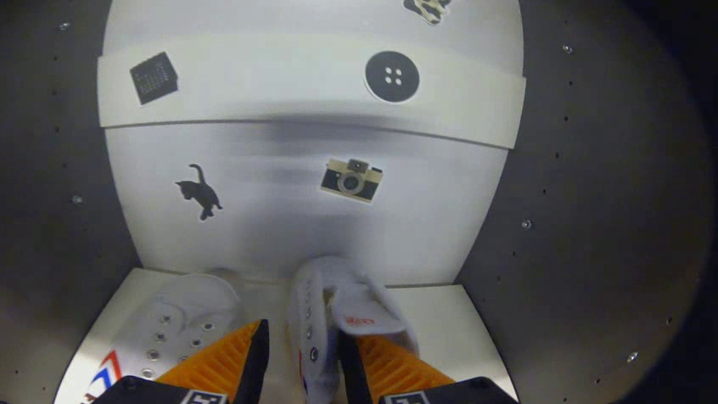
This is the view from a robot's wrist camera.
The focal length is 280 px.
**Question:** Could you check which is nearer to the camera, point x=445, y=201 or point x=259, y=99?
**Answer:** point x=259, y=99

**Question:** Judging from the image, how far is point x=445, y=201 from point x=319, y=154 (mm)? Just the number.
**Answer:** 116

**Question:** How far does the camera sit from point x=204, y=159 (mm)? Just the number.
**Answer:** 184

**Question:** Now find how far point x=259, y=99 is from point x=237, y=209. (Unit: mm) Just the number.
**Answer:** 101

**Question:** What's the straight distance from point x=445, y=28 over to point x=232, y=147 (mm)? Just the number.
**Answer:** 192

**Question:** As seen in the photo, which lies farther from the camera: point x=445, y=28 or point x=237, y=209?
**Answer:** point x=237, y=209

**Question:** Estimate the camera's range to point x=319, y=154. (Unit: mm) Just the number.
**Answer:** 198

